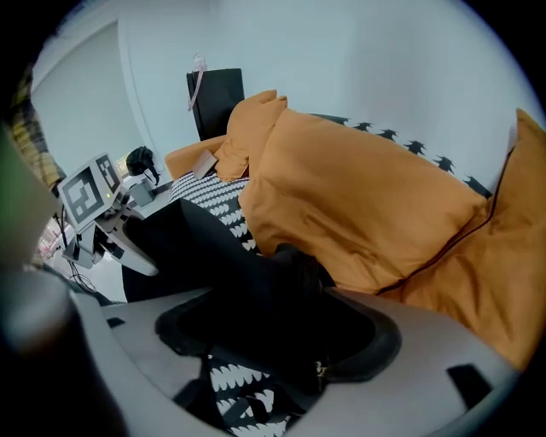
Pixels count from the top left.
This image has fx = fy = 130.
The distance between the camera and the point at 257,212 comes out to 308 mm.
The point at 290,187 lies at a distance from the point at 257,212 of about 100 mm.
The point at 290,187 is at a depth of 263 mm.
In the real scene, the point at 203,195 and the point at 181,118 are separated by 1336 mm, point to point.
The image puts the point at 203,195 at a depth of 524 mm.
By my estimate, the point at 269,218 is 278 mm from the camera.
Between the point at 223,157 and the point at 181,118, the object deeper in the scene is the point at 181,118.
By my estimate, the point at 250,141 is 487 mm from the camera.
